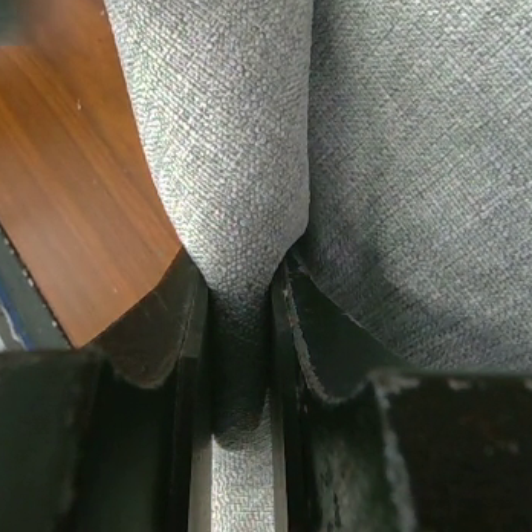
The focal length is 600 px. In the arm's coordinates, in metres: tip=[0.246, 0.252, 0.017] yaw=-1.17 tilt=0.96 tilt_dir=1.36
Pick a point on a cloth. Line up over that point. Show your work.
Cloth: at (422, 34)
Where the gripper would land: (270, 238)
Offset right in the image ≈ 0.040 m
Offset up in the image ≈ 0.057 m
Image right, in the arm's axes = (cos(yaw), sin(yaw)) = (cos(-1.17), sin(-1.17)) = (0.390, -0.921)
Image up, in the arm's axes = (-sin(yaw), cos(yaw)) = (0.921, 0.390)
Move = offset right * image right + offset up * image up = 0.040 * (0.390, -0.921) + 0.057 * (0.921, 0.390) = (0.068, -0.015) m
New position = tip + move = (0.246, 0.252) + (0.068, -0.015) = (0.314, 0.237) m
Distance to move = sqrt(0.068^2 + (-0.015)^2) = 0.070 m
Lined up before moving (within 0.02 m)? 0.070 >= 0.02, so no
